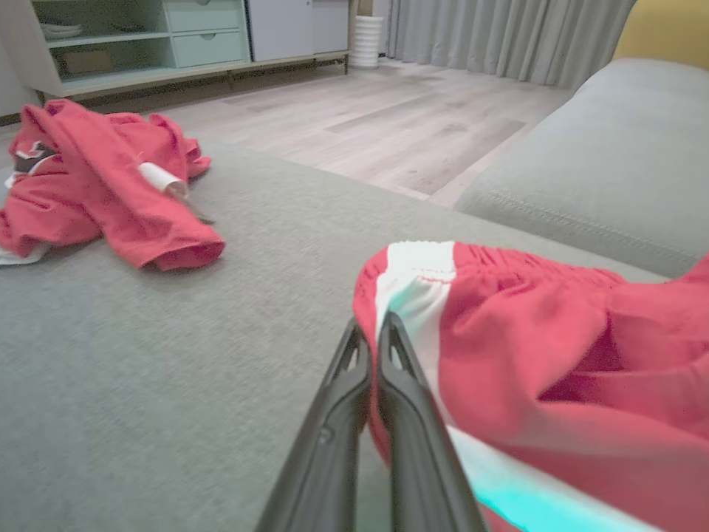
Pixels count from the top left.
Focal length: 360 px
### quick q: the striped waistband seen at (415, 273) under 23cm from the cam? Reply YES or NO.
YES

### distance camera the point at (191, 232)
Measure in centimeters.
Approx. 22.8cm

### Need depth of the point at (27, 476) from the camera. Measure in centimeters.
Approx. 14.1cm

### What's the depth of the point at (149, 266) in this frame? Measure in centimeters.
Approx. 24.3cm

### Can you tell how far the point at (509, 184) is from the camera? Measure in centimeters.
Approx. 49.3cm

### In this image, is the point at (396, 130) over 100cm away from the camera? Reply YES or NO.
YES

